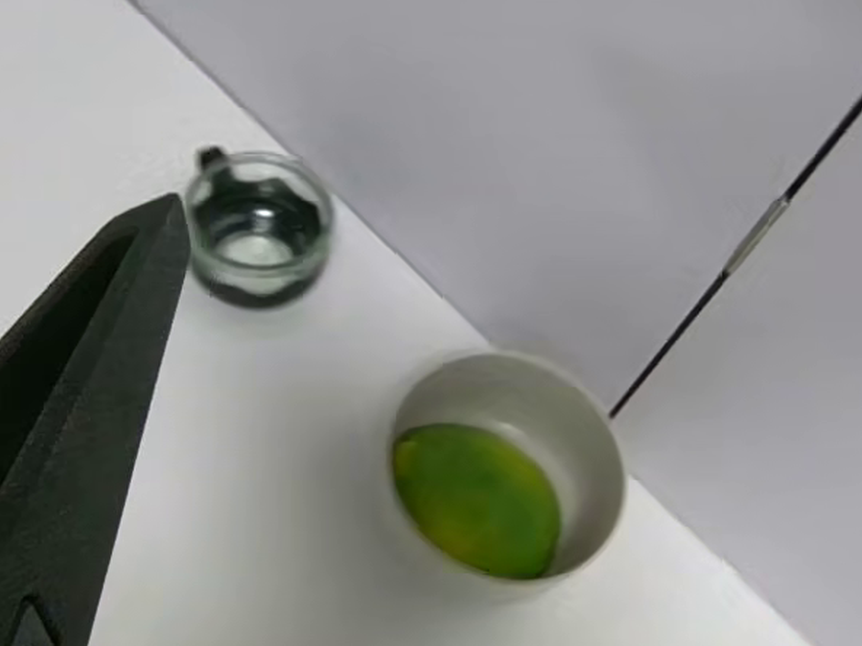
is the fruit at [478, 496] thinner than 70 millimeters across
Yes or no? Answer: No
